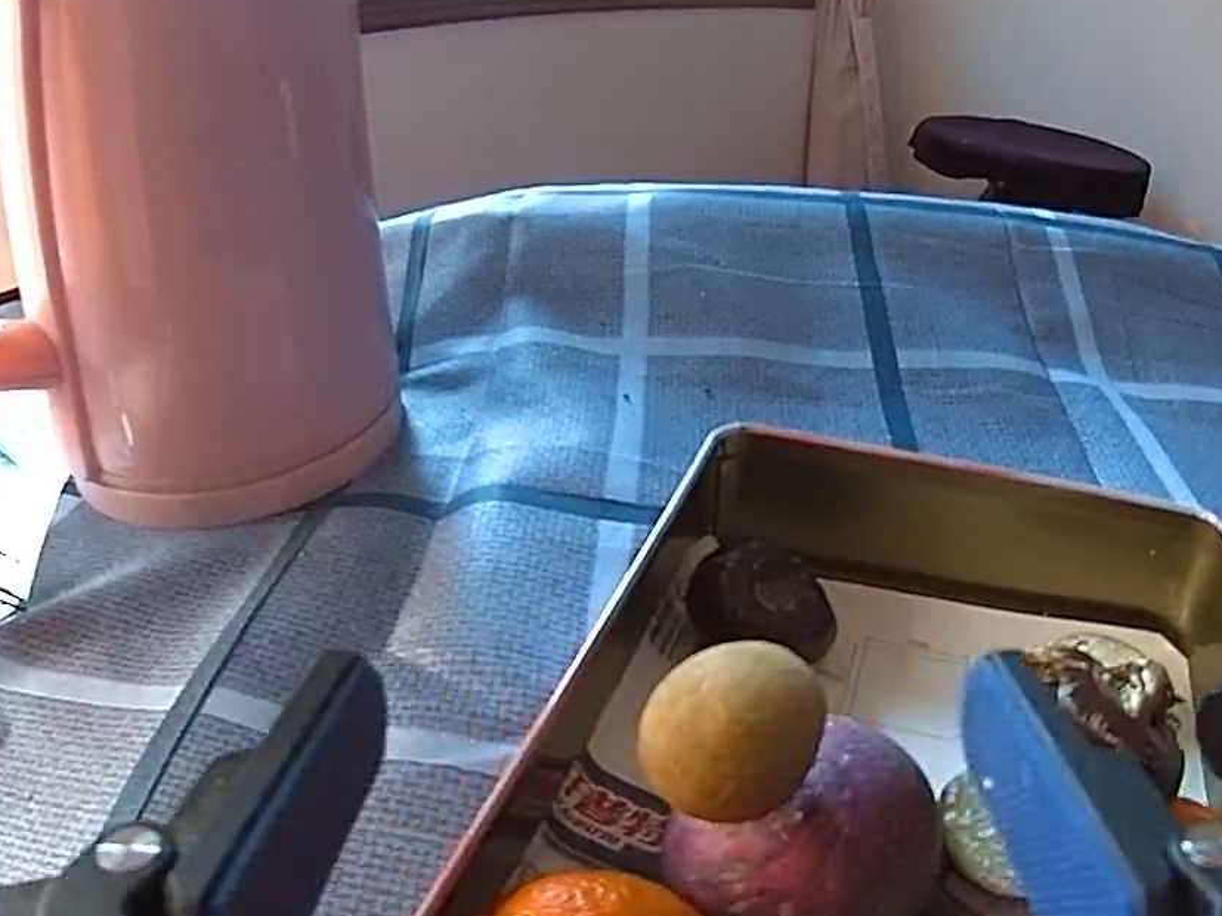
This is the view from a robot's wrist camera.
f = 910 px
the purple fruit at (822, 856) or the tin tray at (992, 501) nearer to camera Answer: the purple fruit
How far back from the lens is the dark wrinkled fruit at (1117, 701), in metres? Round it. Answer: around 0.17 m
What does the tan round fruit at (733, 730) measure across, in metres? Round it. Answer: around 0.03 m
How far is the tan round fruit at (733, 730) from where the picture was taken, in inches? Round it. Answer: around 5 in
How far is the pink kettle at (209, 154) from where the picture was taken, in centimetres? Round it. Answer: around 24 cm
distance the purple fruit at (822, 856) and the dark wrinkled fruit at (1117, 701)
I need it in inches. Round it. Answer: around 3 in
